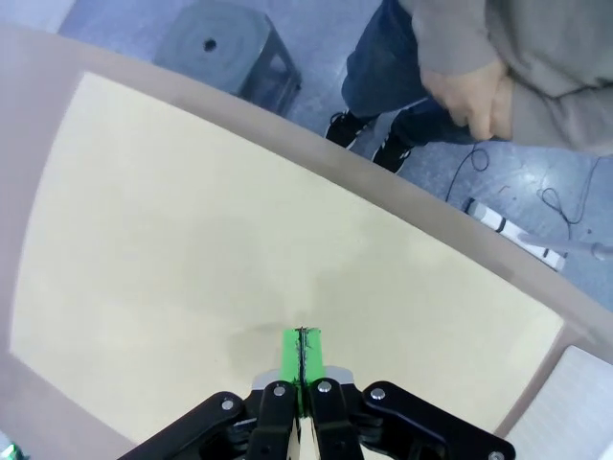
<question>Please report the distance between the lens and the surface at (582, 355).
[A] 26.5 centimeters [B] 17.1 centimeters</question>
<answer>A</answer>
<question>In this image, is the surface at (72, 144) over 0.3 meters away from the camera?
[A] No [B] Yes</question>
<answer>A</answer>
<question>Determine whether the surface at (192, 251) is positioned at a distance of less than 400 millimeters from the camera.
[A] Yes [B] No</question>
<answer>A</answer>
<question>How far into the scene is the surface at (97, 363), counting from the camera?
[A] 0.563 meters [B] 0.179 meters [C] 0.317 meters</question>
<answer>B</answer>
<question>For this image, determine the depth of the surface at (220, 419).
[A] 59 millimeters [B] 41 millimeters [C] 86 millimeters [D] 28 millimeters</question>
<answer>C</answer>
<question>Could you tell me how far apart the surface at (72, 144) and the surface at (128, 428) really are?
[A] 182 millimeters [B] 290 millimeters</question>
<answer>A</answer>
